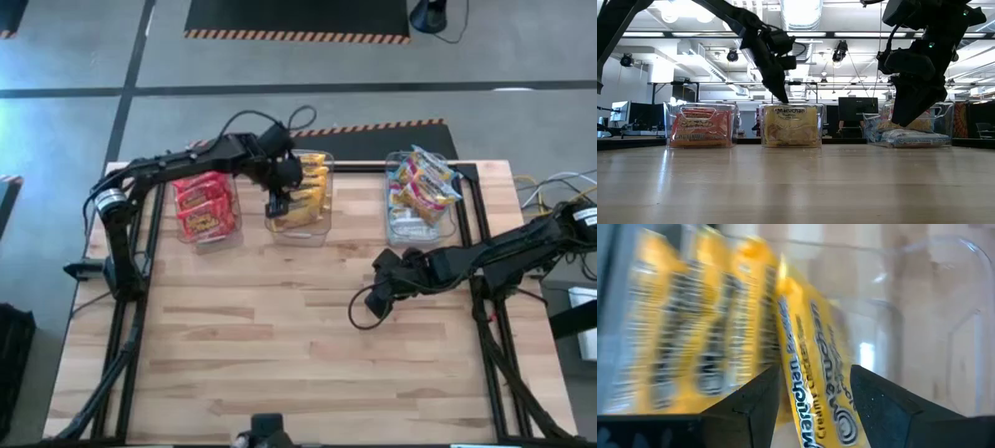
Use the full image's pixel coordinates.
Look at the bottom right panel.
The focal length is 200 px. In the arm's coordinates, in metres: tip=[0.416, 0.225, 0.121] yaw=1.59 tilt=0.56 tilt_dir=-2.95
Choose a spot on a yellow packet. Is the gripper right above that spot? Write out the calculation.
Yellow packet: pixel (811, 367)
Going straight down, the gripper lands at: (816, 373)
Error right in the picture ≈ -0.004 m
Error up in the picture ≈ 0.004 m
Picture right, in the arm's axes = (cos(yaw), sin(yaw)) = (cos(1.59), sin(1.59)) = (-0.019, 1.000)
Picture up, in the arm's axes = (-sin(yaw), cos(yaw)) = (-1.000, -0.019)
Move = error right · picture right + error up · picture up = -0.004 · (-0.019, 1.000) + 0.004 · (-1.000, -0.019) = (-0.004, -0.004) m
Target = tip + move = (0.416, 0.225) + (-0.004, -0.004) = (0.412, 0.221) m
Distance to move = √((-0.004)² + (-0.004)²) = 0.006 m
Lined up (within 0.02 m)? 0.006 < 0.02, so yes
